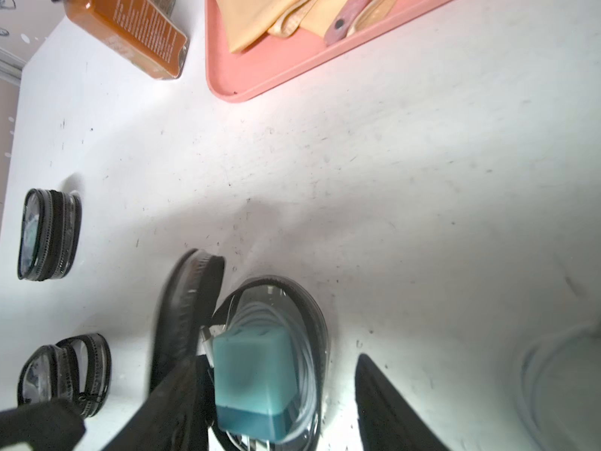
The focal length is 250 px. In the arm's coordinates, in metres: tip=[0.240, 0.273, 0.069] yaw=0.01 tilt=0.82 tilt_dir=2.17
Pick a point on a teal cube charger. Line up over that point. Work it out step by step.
Teal cube charger: pixel (252, 375)
Going straight down, the gripper lands at: (323, 339)
Error right in the image ≈ -0.028 m
Error up in the image ≈ -0.015 m
Image right, in the arm's axes = (cos(yaw), sin(yaw)) = (cos(0.01), sin(0.01)) = (1.000, 0.010)
Image up, in the arm's axes = (-sin(yaw), cos(yaw)) = (-0.010, 1.000)
Move = error right * image right + error up * image up = -0.028 * (1.000, 0.010) + (-0.015) * (-0.010, 1.000) = (-0.028, -0.015) m
Goal = tip + move = (0.240, 0.273) + (-0.028, -0.015) = (0.212, 0.258) m
Distance to move = sqrt((-0.028)^2 + (-0.015)^2) = 0.032 m
Lined up to begin with (within 0.02 m)? 0.032 >= 0.02, so no
